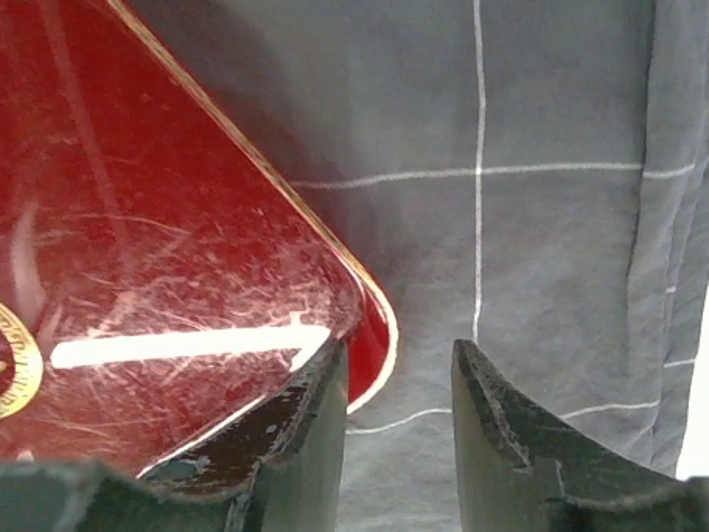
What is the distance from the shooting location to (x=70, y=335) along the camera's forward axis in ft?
0.59

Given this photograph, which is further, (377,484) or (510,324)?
(377,484)

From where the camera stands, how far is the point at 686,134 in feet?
0.46

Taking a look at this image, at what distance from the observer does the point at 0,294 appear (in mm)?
174

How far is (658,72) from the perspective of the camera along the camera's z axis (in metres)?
0.13

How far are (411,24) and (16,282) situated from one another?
0.12 m

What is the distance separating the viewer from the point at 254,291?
17.1cm

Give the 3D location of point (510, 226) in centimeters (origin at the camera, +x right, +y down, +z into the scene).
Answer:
(4.2, -1.1, 15.9)

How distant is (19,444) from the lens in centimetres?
20.3

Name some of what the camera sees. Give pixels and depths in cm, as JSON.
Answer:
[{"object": "cloth", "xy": [557, 94], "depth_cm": 14.1}]

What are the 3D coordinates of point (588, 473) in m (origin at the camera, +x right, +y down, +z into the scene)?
(0.027, 0.024, 0.069)

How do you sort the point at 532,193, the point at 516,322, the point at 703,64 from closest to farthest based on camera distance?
the point at 703,64, the point at 532,193, the point at 516,322

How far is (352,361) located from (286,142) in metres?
0.07

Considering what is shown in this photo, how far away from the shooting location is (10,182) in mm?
157

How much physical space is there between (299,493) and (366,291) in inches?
3.90

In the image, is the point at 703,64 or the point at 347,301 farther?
the point at 347,301

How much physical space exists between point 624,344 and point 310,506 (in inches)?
5.29

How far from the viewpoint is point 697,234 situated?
16.2 cm
